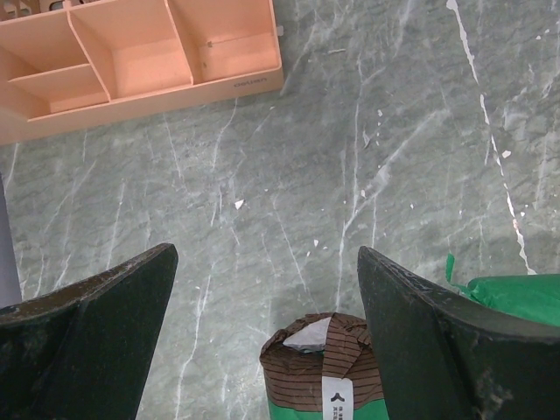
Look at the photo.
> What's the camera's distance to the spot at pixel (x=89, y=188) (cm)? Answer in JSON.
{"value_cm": 35.6}
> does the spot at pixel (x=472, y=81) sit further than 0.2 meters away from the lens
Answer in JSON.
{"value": true}
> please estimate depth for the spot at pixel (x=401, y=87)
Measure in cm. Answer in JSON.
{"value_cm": 34.3}
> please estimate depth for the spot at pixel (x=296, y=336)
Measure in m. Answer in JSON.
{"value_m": 0.259}
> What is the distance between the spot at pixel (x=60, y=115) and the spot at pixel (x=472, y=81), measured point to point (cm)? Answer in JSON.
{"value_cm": 40.2}
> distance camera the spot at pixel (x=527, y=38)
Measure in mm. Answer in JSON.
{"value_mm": 338}
